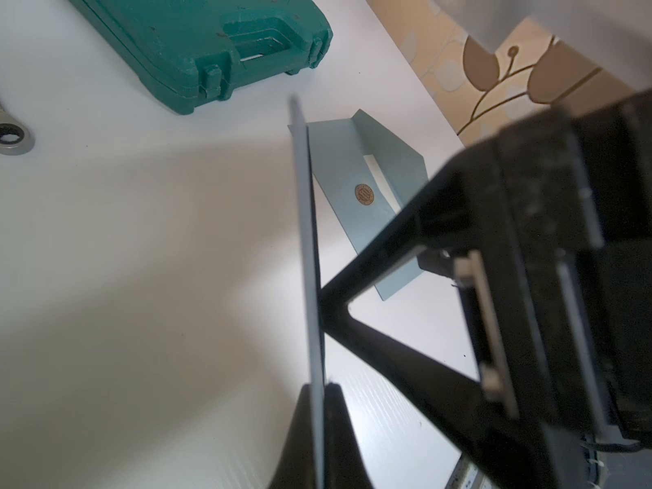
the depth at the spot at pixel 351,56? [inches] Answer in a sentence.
The camera sees the spot at pixel 351,56 at a depth of 17.9 inches.

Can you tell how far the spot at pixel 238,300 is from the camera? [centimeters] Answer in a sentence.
The spot at pixel 238,300 has a depth from the camera of 21.7 centimeters.

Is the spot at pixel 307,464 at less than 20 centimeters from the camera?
Yes.

